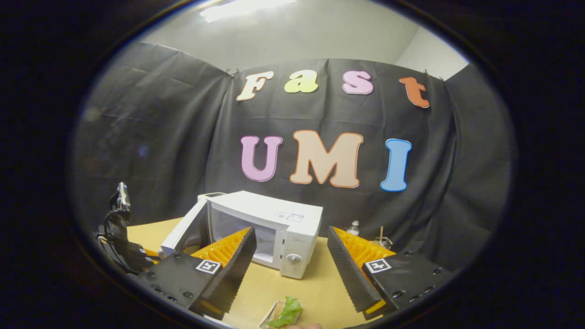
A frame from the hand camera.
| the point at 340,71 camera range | 74.8 centimeters |
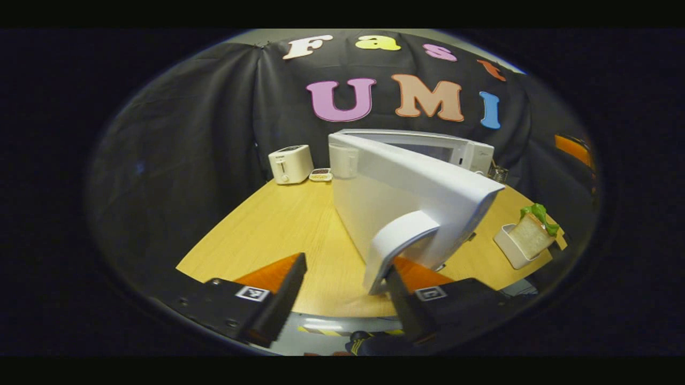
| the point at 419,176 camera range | 11.3 centimeters |
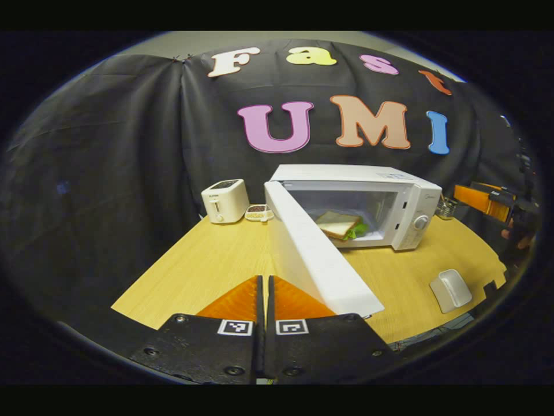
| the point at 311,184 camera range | 37.4 centimeters |
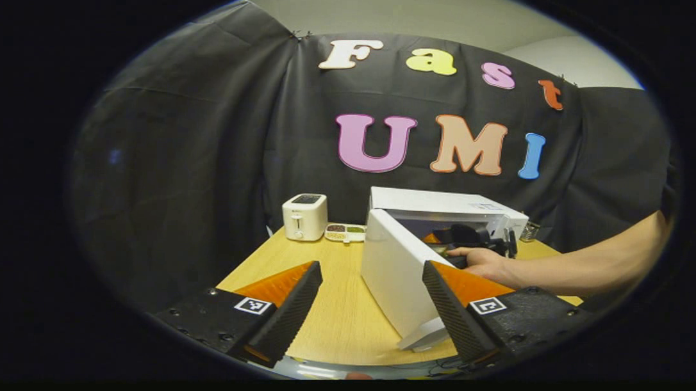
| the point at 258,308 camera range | 7.6 centimeters |
